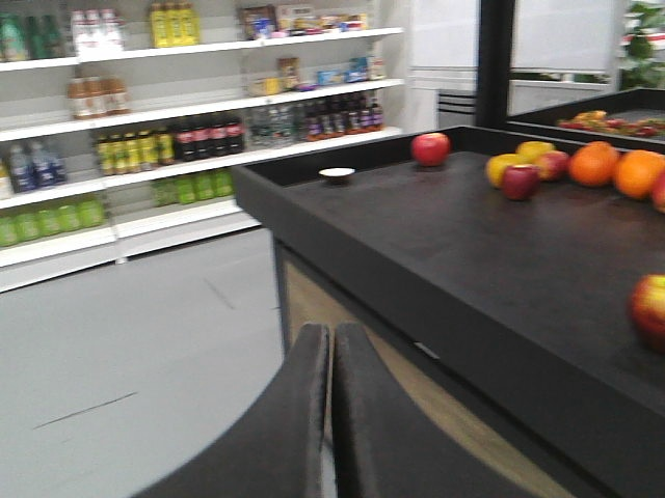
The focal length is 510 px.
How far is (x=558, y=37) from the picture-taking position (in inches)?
79.20

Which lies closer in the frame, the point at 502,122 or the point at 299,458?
the point at 299,458

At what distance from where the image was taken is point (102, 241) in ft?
8.623

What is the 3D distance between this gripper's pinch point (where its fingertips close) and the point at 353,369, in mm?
28

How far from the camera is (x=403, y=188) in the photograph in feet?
3.908

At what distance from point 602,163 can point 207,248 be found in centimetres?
213.6

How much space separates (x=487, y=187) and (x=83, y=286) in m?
2.041

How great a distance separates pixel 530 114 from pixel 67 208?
2.286 meters

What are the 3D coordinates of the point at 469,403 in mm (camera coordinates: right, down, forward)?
(188, 225, 686)

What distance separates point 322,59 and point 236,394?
2409 mm

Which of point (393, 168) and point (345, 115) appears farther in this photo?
point (345, 115)

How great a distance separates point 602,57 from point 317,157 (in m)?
1.231

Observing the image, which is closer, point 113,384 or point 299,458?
point 299,458

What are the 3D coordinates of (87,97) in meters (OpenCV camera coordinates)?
(-1.202, -0.692, 2.599)

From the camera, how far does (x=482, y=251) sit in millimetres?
830

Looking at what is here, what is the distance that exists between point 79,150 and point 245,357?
5.726ft

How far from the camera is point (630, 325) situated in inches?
23.73

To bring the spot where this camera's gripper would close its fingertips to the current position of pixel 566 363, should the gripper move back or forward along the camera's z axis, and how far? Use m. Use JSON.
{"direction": "forward", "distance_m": 0.319}

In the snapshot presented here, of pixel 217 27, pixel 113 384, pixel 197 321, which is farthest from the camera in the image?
pixel 217 27

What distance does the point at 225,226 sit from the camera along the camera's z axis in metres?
2.922

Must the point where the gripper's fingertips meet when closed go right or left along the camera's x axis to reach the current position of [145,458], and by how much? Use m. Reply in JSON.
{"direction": "left", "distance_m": 0.489}

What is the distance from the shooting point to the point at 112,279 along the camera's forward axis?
2518 millimetres

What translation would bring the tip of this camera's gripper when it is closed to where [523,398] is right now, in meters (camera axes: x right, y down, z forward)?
(0.188, 0.129, 0.376)

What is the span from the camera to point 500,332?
0.507 metres

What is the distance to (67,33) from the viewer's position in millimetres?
2578

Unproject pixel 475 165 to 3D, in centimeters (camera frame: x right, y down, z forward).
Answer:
(38.3, -17.9, 133.3)

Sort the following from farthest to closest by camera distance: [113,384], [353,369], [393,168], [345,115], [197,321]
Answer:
1. [345,115]
2. [197,321]
3. [113,384]
4. [393,168]
5. [353,369]
